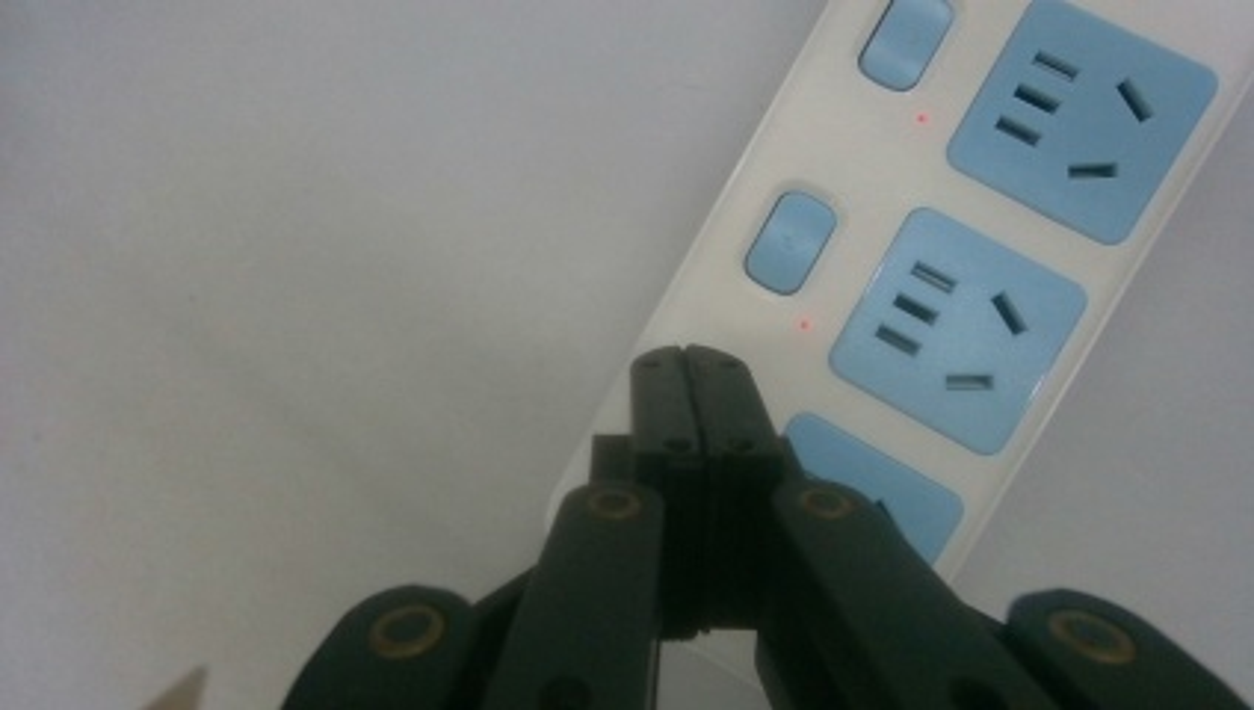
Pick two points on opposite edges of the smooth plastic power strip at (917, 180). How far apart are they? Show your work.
Real size ≈ 6.8 cm
Opposite edges: (780, 98), (1112, 297)
Size in the image = sqrt((1112 - 780)^2 + (297 - 98)^2) = 387 px
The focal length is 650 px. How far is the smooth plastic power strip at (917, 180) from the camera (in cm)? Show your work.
Distance from the camera = focal length * real size / size in the image = 650 * 6.8 / 387 = 11.4 cm
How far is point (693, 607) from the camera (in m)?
0.080
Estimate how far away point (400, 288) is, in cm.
15.7
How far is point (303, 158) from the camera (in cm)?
16.1
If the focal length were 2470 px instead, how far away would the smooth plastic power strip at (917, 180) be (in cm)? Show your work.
Distance from the camera = focal length * real size / size in the image = 2470 * 6.8 / 387 = 43.4 cm
